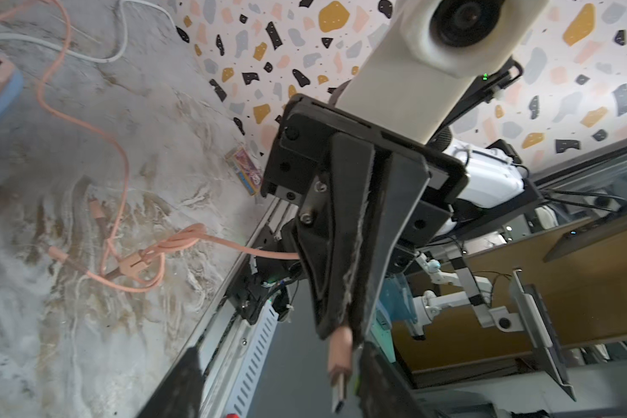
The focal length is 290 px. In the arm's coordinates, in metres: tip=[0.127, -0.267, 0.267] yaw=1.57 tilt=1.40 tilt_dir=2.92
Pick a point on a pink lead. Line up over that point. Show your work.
Pink lead: at (126, 174)
Going straight down, the gripper lands at: (276, 360)
Offset right in the image: about -0.018 m
Offset up in the image: about 0.263 m
Image right, in the arm's axes = (cos(yaw), sin(yaw)) = (cos(1.57), sin(1.57)) = (0.001, 1.000)
Image up, in the arm's axes = (-sin(yaw), cos(yaw)) = (-1.000, 0.001)
Move = offset right * image right + offset up * image up = -0.018 * (0.001, 1.000) + 0.263 * (-1.000, 0.001) = (-0.263, -0.018) m
Target = tip + move = (0.127, -0.267) + (-0.263, -0.018) = (-0.136, -0.285) m
Length of the move = sqrt((-0.263)^2 + (-0.018)^2) = 0.264 m
Lined up before moving (within 0.02 m)? 0.264 >= 0.02, so no
